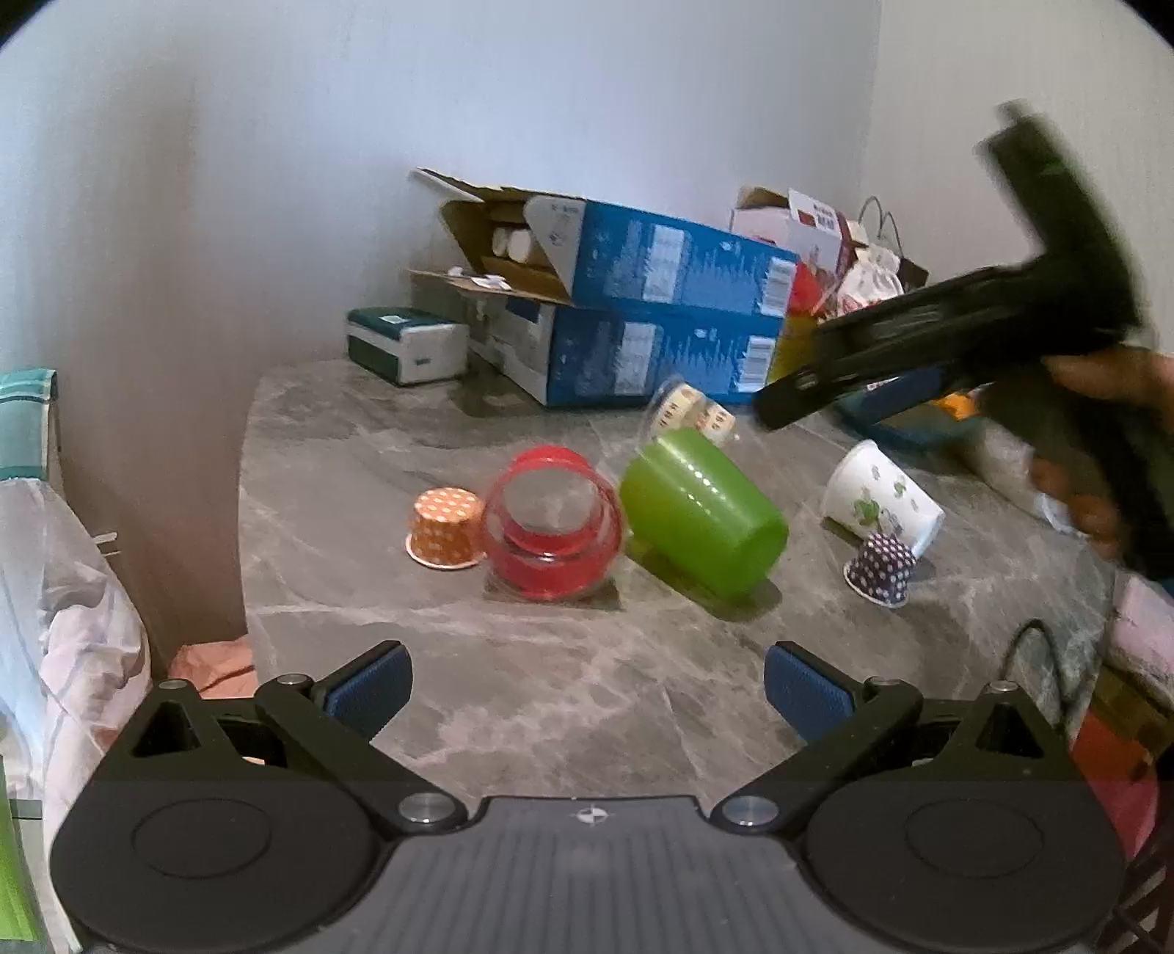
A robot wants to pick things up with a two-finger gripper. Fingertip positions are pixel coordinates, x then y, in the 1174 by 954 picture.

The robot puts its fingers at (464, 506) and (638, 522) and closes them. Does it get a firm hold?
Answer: Yes

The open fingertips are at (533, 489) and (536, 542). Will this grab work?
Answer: Yes

